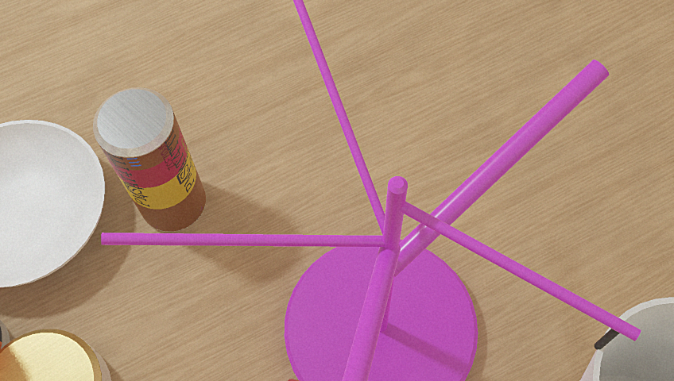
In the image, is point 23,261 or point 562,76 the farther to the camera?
point 562,76

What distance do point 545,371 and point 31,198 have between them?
422mm

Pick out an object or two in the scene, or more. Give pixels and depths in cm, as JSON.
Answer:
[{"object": "can", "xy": [150, 157], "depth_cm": 50.8}]

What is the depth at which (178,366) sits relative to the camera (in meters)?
0.573

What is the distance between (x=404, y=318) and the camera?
1.874ft

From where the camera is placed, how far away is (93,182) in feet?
2.028

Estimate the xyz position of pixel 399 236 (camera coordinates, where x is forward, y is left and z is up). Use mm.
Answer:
(407, -33, -24)

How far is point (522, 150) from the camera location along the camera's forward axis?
449mm

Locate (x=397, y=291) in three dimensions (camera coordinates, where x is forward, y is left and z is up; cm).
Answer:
(58.0, -4.5, -7.5)

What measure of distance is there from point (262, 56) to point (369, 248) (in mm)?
209

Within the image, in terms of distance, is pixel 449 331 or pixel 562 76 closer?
pixel 449 331

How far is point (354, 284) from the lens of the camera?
22.96 inches

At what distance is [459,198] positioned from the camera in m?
0.451

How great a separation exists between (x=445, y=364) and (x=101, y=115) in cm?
29.3

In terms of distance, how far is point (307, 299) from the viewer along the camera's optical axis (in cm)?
57.9

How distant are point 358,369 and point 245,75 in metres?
0.381

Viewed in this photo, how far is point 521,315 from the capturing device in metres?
0.585

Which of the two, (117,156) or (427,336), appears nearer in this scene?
(117,156)
